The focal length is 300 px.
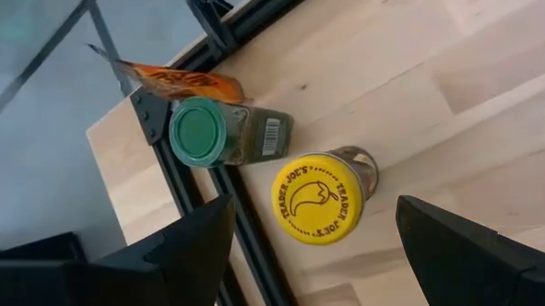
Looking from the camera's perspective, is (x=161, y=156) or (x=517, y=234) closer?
(x=517, y=234)

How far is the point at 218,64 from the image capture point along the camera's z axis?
301 millimetres

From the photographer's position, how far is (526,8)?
19.6 cm

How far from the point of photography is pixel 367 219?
0.818 ft

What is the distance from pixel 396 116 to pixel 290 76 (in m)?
0.098

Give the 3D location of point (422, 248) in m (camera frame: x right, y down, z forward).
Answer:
(0.044, 0.028, 0.086)

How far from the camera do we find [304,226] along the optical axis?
0.158 m

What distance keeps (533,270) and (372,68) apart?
21.0 centimetres

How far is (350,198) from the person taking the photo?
14.8cm

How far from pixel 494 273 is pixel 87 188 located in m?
1.937

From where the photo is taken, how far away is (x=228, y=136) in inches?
7.09

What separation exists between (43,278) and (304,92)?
24.8cm

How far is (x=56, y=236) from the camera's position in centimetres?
180.5

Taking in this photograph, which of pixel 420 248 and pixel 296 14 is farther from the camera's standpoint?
pixel 296 14

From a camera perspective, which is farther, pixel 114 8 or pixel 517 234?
pixel 114 8

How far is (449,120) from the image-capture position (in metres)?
0.219

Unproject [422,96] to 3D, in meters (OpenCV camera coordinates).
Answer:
(0.116, -0.044, 0.226)

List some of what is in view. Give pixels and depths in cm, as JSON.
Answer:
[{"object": "yellow-capped jar", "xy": [319, 199], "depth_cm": 15.4}, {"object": "green-capped jar", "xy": [201, 133], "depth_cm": 18.3}]
